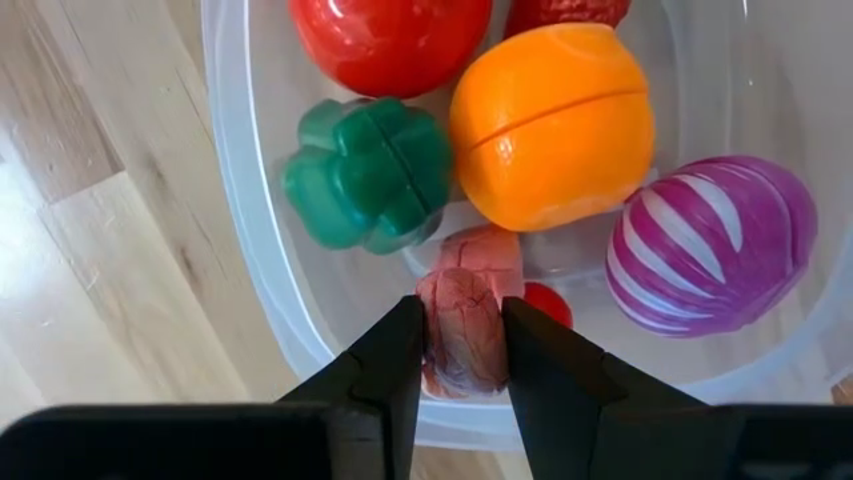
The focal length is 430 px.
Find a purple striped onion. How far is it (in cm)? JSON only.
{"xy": [709, 248], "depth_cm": 10.4}
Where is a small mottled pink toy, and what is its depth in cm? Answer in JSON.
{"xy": [467, 346], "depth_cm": 9.2}
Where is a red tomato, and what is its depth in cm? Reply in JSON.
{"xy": [392, 47], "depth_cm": 10.2}
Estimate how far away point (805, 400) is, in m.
0.16
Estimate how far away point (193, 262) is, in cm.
17.0
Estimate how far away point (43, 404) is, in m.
0.19
